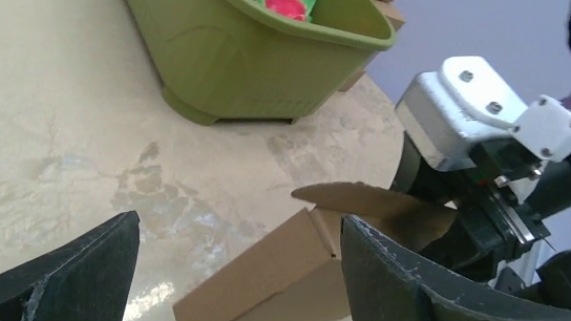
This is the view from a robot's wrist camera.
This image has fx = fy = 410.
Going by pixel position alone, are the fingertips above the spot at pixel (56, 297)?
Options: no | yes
yes
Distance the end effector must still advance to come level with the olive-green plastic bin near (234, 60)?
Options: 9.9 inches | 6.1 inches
9.9 inches
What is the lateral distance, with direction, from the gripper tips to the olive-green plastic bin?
left 0.6 inches
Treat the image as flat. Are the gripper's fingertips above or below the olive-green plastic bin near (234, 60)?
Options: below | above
below
